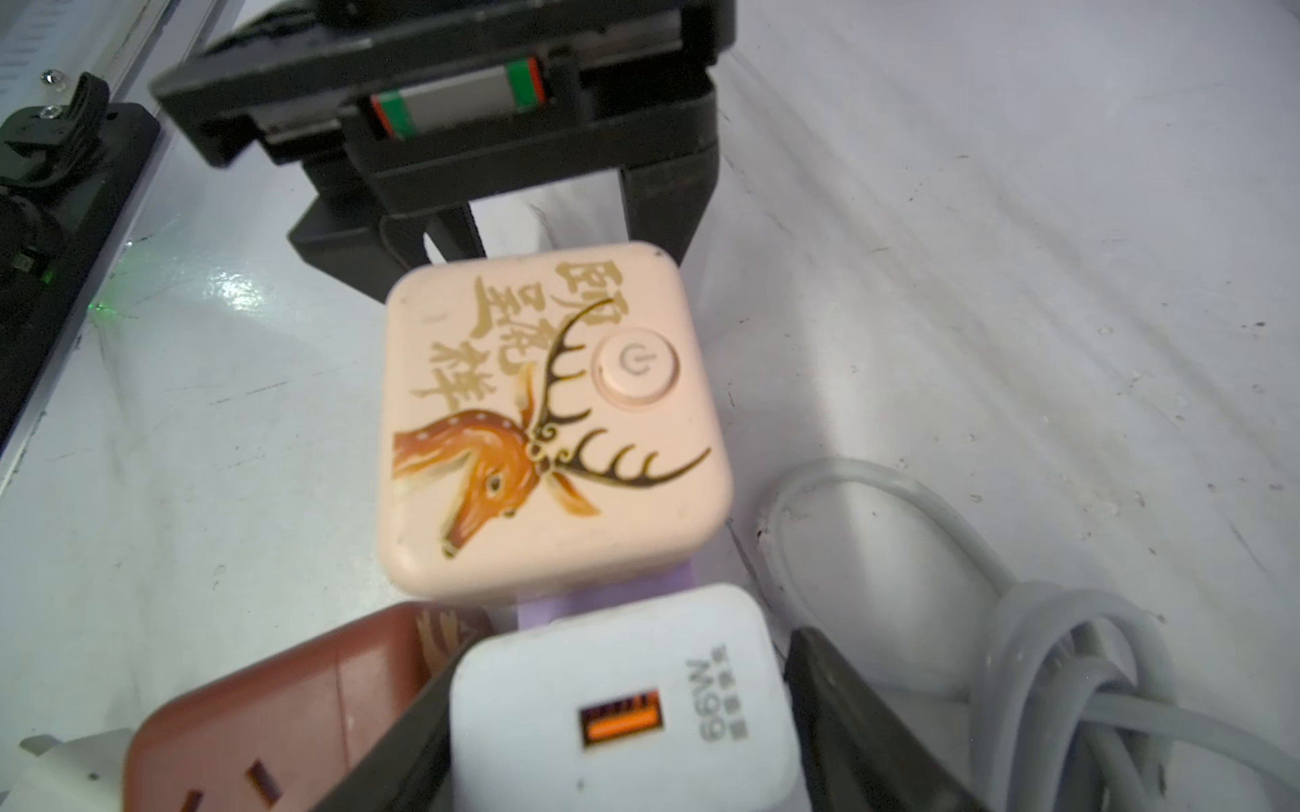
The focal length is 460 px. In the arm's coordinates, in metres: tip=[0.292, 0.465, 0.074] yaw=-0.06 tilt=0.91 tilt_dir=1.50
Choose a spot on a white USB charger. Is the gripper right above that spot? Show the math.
White USB charger: pixel (630, 706)
Spot straight below the gripper: (646, 660)
Offset right in the image ≈ -0.003 m
Offset up in the image ≈ -0.004 m
Image right, in the arm's axes = (cos(yaw), sin(yaw)) = (cos(-0.06), sin(-0.06)) = (0.998, -0.060)
Image up, in the arm's axes = (-sin(yaw), cos(yaw)) = (0.060, 0.998)
Move = offset right × image right + offset up × image up = -0.003 × (0.998, -0.060) + (-0.004) × (0.060, 0.998) = (-0.003, -0.004) m
Goal = tip + move = (0.292, 0.465) + (-0.003, -0.004) = (0.289, 0.461) m
Length of the move = √((-0.003)² + (-0.004)²) = 0.005 m
Lined up (within 0.02 m)? 0.005 < 0.02, so yes
